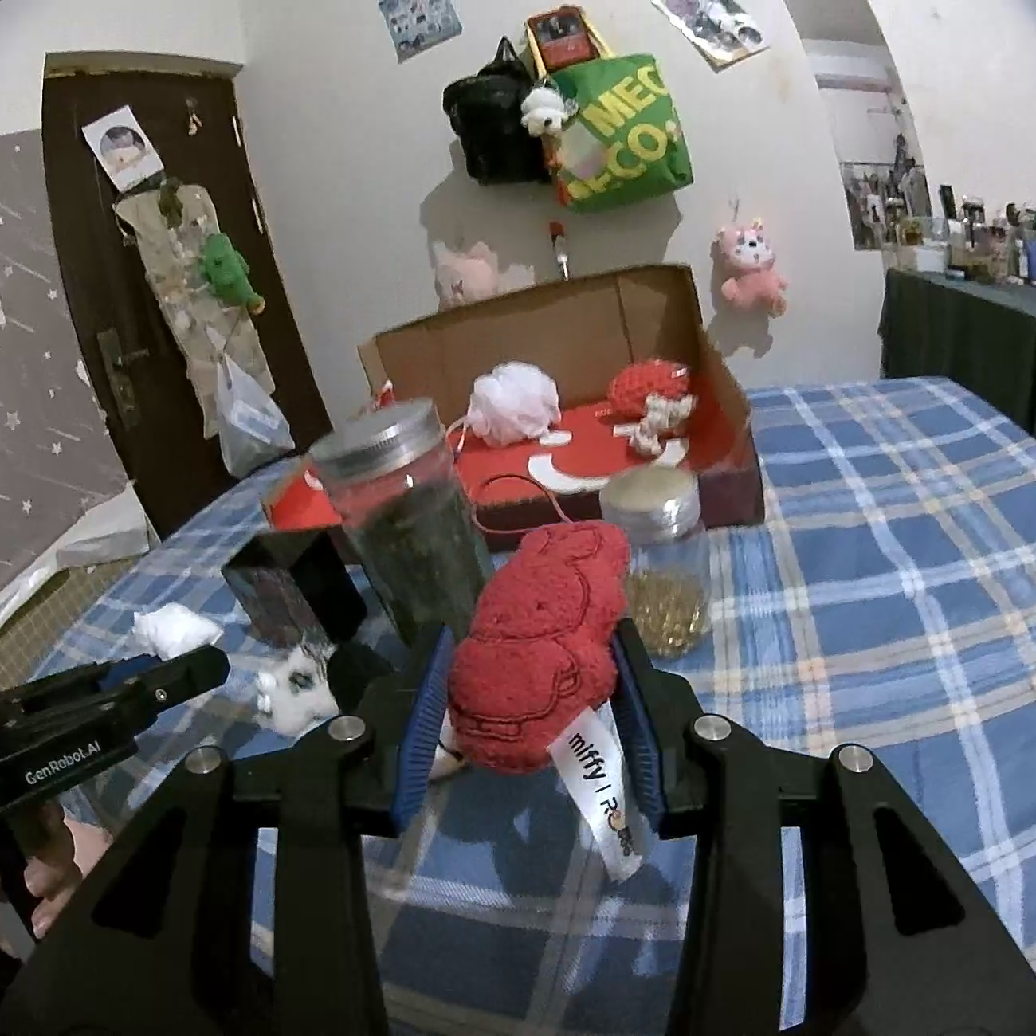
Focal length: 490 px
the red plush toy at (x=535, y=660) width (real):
1.3 inches
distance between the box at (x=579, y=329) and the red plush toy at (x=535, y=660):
17.4 inches
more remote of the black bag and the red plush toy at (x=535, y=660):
The black bag
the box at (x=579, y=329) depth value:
18.9 inches
